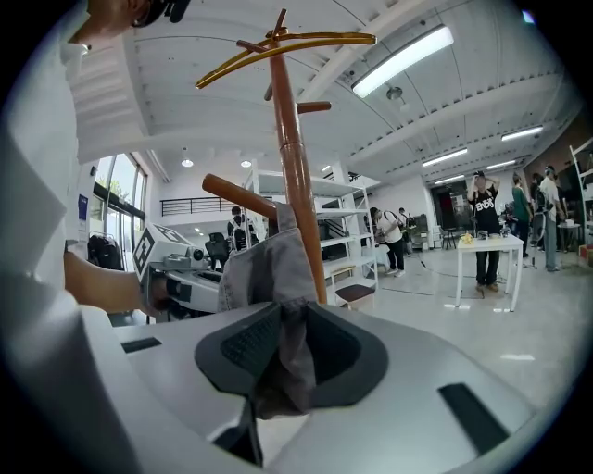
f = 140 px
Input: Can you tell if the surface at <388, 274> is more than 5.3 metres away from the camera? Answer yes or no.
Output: no
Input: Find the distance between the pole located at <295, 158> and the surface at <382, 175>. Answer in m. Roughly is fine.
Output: The distance separating the pole located at <295, 158> and the surface at <382, 175> is roughly 5.07 metres.
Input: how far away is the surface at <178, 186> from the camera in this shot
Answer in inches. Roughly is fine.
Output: The camera is separated from the surface at <178, 186> by 228 inches.
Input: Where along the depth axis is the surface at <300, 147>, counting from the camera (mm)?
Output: The surface at <300, 147> appears at a camera distance of 154 millimetres.
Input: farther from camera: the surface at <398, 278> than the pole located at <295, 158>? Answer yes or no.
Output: yes
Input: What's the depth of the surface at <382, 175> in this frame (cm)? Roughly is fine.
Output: The camera is separated from the surface at <382, 175> by 395 centimetres.
